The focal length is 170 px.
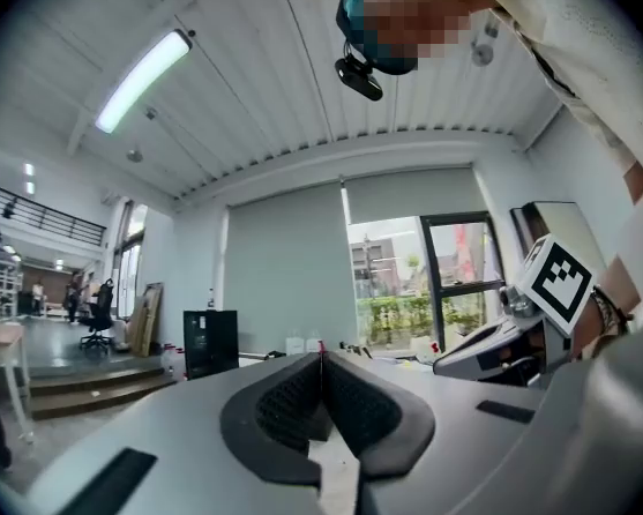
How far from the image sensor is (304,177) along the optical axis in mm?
2185

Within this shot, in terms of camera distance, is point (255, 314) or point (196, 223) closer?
point (255, 314)

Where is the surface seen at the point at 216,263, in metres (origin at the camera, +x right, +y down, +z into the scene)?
(-1.517, 0.077, 2.296)

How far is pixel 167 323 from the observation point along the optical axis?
7.314 ft

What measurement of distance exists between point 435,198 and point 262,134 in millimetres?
2188

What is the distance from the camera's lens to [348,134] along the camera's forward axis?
180.1cm

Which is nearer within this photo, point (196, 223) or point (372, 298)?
point (372, 298)

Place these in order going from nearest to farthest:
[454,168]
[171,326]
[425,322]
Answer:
[425,322], [454,168], [171,326]

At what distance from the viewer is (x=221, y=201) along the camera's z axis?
252.0 cm

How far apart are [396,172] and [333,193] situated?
0.905 metres

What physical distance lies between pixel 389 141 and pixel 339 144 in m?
0.595

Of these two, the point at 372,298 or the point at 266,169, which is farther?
the point at 266,169

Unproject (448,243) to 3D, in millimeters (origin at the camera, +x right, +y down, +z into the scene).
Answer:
(1522, -192, 1823)

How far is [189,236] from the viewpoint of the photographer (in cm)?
257.7

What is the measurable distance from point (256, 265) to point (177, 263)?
1.621m

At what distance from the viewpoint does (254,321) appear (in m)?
2.055

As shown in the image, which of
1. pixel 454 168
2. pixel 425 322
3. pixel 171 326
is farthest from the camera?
pixel 171 326

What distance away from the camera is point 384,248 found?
6.492ft

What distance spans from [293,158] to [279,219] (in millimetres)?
837

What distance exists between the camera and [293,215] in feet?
7.692

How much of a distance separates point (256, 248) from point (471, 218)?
2827 millimetres

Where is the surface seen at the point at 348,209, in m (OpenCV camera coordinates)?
(0.334, -0.609, 2.159)

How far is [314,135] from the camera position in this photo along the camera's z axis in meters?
1.798
